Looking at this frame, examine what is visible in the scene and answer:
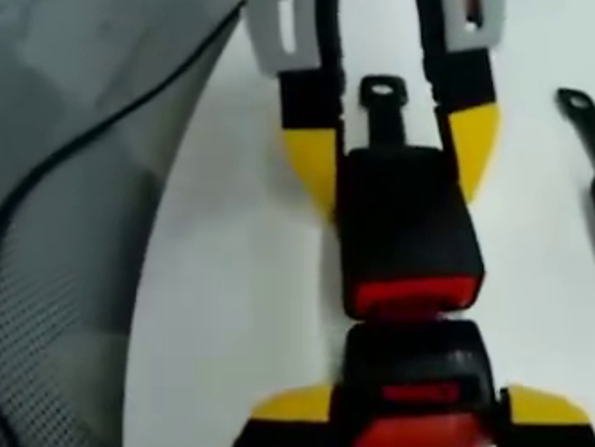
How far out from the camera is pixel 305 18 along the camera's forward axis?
121mm

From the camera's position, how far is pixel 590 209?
15.3cm

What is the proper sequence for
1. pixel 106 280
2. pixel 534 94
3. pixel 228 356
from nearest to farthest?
pixel 228 356 → pixel 106 280 → pixel 534 94

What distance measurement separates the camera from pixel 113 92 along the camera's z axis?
207mm

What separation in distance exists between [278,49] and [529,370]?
0.513 feet

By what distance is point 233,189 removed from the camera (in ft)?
0.635

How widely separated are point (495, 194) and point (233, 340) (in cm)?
14.0

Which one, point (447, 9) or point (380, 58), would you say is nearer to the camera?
point (447, 9)

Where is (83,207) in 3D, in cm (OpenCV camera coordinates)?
(-11.8, -0.8, 18.1)

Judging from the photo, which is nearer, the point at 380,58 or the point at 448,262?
the point at 448,262

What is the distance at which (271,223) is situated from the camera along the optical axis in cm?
17.9

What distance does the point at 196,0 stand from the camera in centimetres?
27.3

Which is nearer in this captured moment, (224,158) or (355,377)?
(355,377)

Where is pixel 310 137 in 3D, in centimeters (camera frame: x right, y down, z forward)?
(0.4, -3.3, 14.3)

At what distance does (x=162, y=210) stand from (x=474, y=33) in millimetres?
168

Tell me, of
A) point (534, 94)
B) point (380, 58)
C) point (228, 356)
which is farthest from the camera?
point (380, 58)

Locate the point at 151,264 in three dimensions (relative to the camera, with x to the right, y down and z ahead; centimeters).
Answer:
(-7.3, 1.9, 17.7)

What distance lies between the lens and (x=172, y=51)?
254mm

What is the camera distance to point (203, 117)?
231 mm

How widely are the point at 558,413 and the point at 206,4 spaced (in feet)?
1.158

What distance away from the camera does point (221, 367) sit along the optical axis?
14.5 cm

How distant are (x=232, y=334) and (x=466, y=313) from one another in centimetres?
9.7

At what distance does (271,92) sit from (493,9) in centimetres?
15.3
